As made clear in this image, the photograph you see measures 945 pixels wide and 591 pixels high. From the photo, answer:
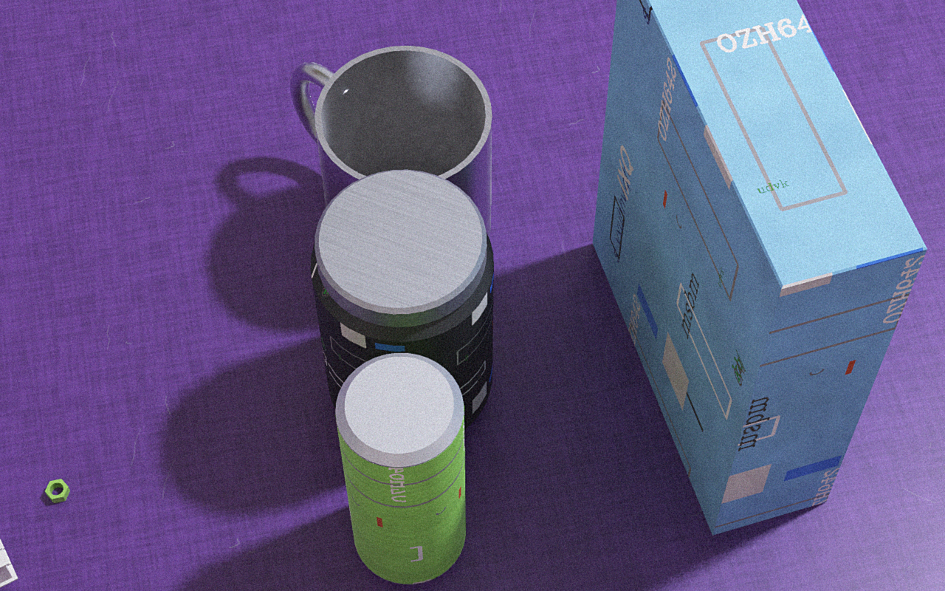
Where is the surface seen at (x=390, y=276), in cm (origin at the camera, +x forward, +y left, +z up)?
(76.4, 3.5, 0.8)

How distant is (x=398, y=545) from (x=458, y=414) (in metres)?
0.09

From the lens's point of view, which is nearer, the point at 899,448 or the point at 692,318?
the point at 692,318

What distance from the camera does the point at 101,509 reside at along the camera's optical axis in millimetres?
851

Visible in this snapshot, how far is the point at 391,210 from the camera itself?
0.78 metres

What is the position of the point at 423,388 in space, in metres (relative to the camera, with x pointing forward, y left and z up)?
(0.733, 0.020, -0.038)

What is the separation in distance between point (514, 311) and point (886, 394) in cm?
19.0

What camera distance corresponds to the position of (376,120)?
915mm

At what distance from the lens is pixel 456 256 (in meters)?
0.77

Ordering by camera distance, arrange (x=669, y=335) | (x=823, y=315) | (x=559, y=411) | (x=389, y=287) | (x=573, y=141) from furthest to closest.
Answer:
(x=573, y=141) → (x=559, y=411) → (x=669, y=335) → (x=389, y=287) → (x=823, y=315)

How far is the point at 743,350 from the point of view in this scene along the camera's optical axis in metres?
0.72

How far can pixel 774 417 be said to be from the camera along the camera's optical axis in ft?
2.45

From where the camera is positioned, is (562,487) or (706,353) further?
(562,487)

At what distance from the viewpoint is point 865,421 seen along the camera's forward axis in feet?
2.87

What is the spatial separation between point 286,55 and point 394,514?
0.34 m

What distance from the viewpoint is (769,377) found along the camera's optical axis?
2.337ft

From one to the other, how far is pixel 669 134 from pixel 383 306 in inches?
5.56
